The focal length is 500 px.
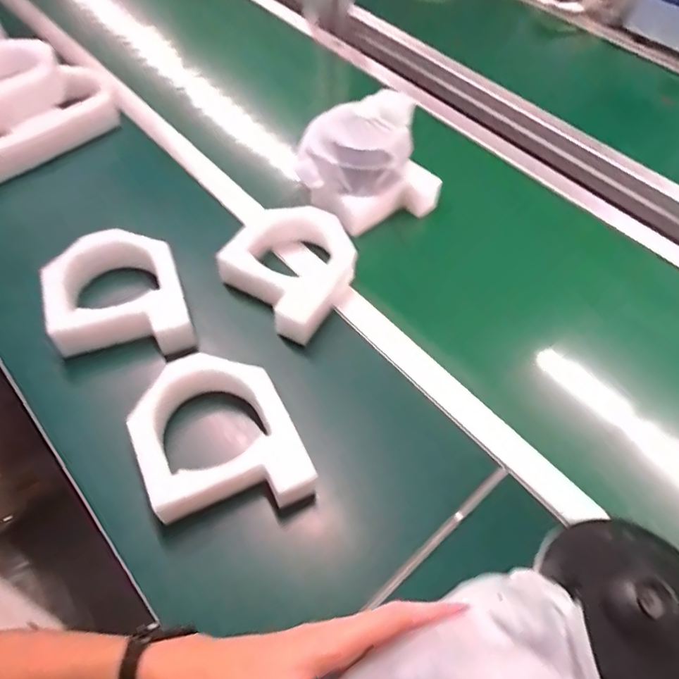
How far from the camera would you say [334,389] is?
0.649m

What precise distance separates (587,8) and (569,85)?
0.197 m

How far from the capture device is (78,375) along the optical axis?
56.5cm

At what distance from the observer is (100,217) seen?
30.13 inches

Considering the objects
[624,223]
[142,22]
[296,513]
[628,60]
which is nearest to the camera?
[296,513]

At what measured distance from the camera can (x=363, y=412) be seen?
646mm

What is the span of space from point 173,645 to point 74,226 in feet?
2.173

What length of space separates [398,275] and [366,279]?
0.063 metres

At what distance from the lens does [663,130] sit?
131.6 cm

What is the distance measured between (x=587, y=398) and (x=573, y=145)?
682mm

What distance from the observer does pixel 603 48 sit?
4.093 ft

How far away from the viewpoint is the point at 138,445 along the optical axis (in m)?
0.472

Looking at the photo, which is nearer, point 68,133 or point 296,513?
point 296,513

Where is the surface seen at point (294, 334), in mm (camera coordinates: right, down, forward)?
(-53, -6, 589)

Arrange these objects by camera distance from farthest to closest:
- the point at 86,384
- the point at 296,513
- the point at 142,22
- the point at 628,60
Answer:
the point at 142,22 > the point at 628,60 > the point at 86,384 > the point at 296,513

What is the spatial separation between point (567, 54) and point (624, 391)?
88.8 cm

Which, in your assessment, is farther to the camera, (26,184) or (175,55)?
(175,55)

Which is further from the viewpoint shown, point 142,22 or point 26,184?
point 142,22

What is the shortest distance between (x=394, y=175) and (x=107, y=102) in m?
0.447

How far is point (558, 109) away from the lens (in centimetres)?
138.8

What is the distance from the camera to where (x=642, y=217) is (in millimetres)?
1004

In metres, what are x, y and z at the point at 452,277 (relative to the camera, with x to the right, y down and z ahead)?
(0.215, -0.117, 0.955)

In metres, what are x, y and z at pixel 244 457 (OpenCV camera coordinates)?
(-0.090, 0.111, 0.474)
